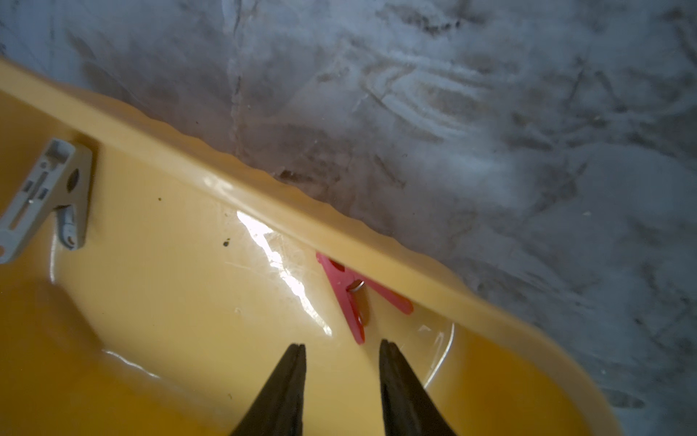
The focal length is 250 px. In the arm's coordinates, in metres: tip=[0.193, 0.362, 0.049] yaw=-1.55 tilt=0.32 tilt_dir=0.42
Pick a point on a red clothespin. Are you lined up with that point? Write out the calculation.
Red clothespin: pixel (347, 280)
Spot straight below the gripper: (352, 317)
Offset right in the picture ≈ -0.003 m
Offset up in the picture ≈ 0.018 m
Picture right, in the arm's axes = (cos(yaw), sin(yaw)) = (cos(-1.55), sin(-1.55)) = (0.021, -1.000)
Picture up, in the arm's axes = (-sin(yaw), cos(yaw)) = (1.000, 0.021)
Move = offset right × picture right + offset up × picture up = -0.003 × (0.021, -1.000) + 0.018 × (1.000, 0.021) = (0.018, 0.003) m
Target = tip + move = (0.193, 0.362) + (0.018, 0.003) = (0.211, 0.365) m
Distance to move = √(0.018² + 0.003²) = 0.018 m
Lined up (within 0.02 m)? 0.018 < 0.02, so yes
